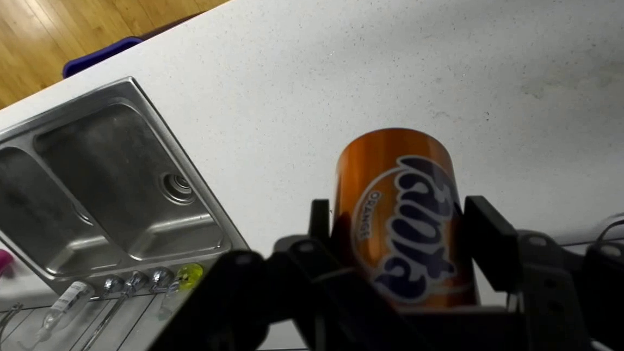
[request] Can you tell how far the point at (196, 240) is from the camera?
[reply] Its depth is about 40.3 inches.
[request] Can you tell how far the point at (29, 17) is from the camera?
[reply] Its depth is about 80.2 inches.
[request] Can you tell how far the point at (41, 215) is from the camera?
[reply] Its depth is about 46.8 inches.
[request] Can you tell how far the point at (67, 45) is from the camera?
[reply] Its depth is about 81.7 inches.
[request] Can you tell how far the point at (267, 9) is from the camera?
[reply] Its depth is about 24.9 inches.
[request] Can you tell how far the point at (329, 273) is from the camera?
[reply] Its depth is about 4.1 inches.
